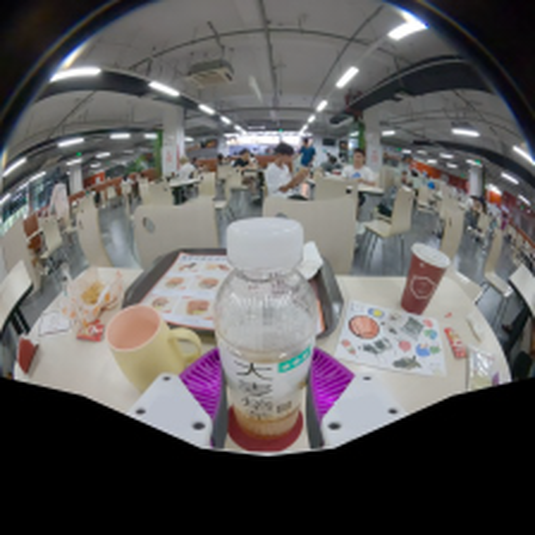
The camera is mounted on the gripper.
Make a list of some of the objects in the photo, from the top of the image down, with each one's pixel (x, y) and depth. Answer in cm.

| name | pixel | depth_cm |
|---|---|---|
| beige chair | [388, 177] | 503.2 |
| beige chair | [235, 182] | 370.6 |
| beige chair | [206, 187] | 309.0 |
| beige chair | [158, 194] | 189.8 |
| beige chair | [423, 194] | 361.9 |
| beige chair | [111, 194] | 500.7 |
| beige chair | [400, 223] | 158.1 |
| beige chair | [328, 225] | 71.4 |
| beige chair | [158, 230] | 70.5 |
| white napkin | [311, 261] | 46.2 |
| dark red paper cup | [428, 266] | 28.6 |
| illustrated paper sheet | [371, 335] | 30.8 |
| yellow mug | [142, 342] | 24.9 |

